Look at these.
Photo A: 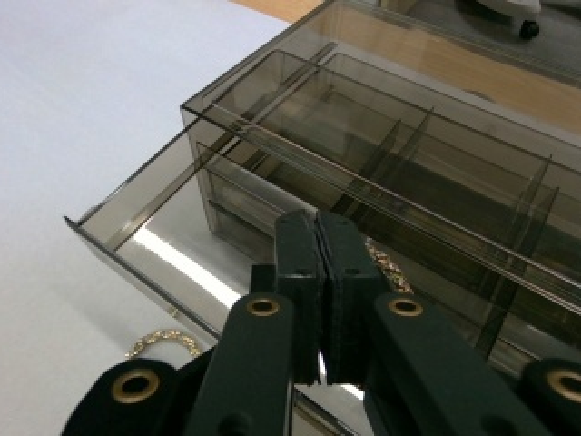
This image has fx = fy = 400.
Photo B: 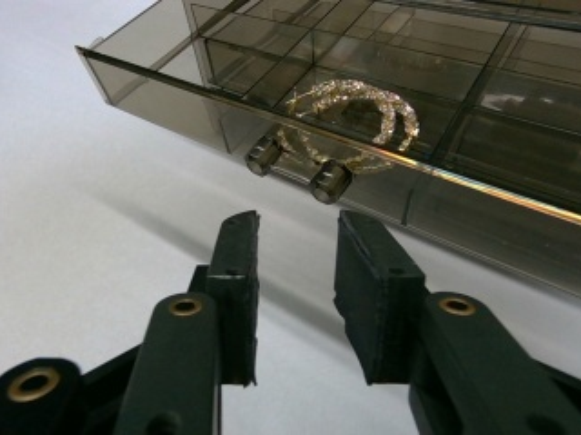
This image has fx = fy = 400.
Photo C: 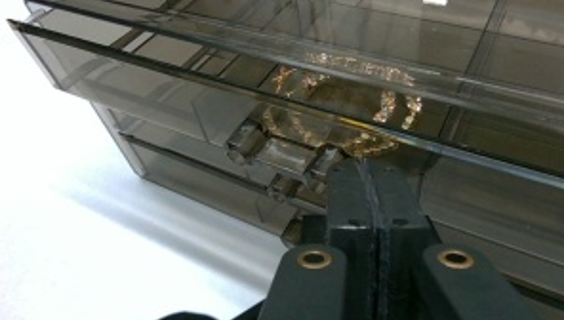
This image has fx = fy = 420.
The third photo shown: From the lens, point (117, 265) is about 20.1 cm away.
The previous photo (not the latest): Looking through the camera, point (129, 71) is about 14.9 cm away.
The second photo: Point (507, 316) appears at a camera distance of 17.8 cm.
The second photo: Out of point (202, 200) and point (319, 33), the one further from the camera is point (202, 200).
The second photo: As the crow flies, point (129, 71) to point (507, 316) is 18.8 cm.
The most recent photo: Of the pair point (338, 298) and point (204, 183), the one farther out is point (204, 183).
